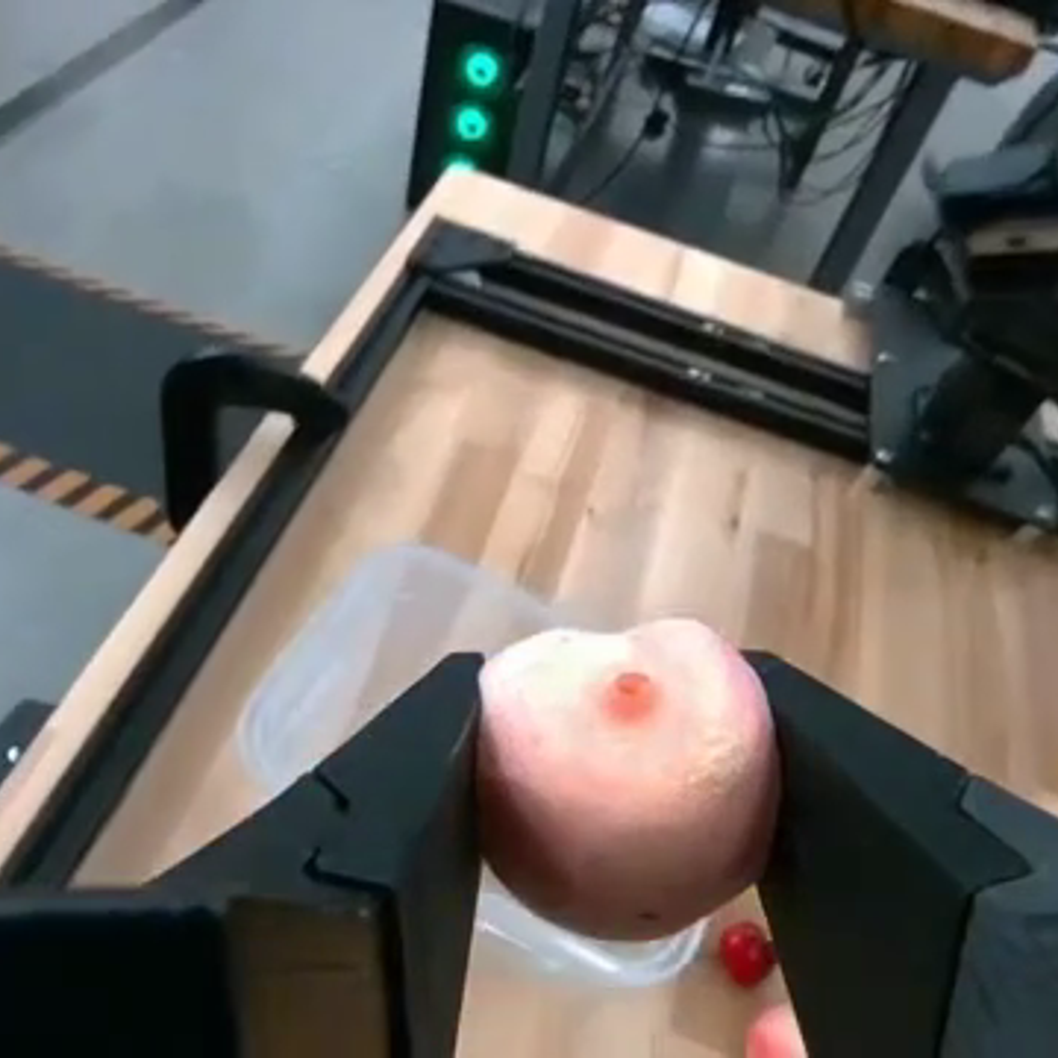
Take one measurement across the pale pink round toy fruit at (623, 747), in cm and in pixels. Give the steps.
Physical size ≈ 2.8 cm
Edge pixels: (614, 637), (641, 938)
Size in the image = √((641 - 614)² + (938 - 637)²) = 302 px
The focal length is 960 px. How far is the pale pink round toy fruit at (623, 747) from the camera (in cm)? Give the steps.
Depth = focal length · physical size / size in the image = 960 · 2.8 / 302 = 8.9 cm
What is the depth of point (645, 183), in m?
2.430
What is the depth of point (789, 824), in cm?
8.7
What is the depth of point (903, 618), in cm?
54.0
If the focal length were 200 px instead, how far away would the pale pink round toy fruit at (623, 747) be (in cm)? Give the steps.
Depth = focal length · physical size / size in the image = 200 · 2.8 / 302 = 1.9 cm
